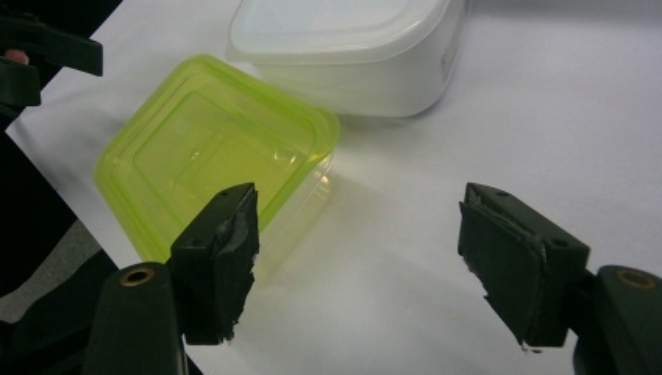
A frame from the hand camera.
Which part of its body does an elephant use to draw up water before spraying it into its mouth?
An elephant uses its trunk to draw up water.
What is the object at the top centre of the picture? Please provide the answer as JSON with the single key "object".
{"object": "white plastic container with a lid"}
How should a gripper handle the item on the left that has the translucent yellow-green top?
It should grasp the sides of the body gently and evenly, without pulling on the lid.
From this vantage point, how far off is the white box @ 359,47?
Looks like 0.152m.
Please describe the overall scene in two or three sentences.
Two lidded plastic containers, one with a translucent yellow-green lid and the other white, rest on a white surface. The dark jaws of a gripper extend into view from the lower left and lower right. Another dark object is partly visible at the upper left edge.
